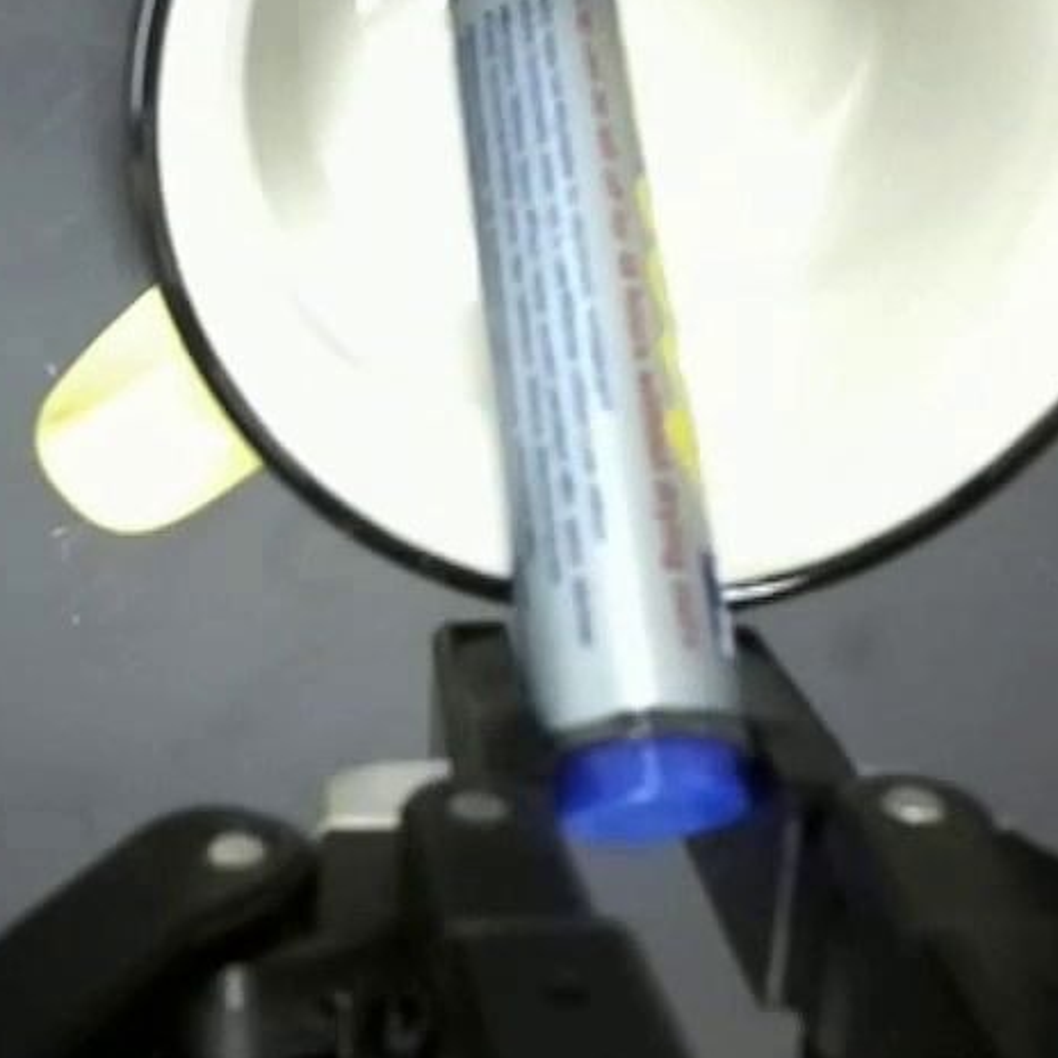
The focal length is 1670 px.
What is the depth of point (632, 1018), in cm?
9.5
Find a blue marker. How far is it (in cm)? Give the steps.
Pixel: (619, 598)
Edge pixels: (483, 293), (658, 261)
Apparent span = √((658 − 483)² + (293 − 261)²) = 178 px
Real span ≈ 1.7 cm
Depth = focal length × real span / apparent span = 1670 × 1.7 / 178 = 15.9 cm
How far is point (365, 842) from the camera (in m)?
0.133
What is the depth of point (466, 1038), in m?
0.095
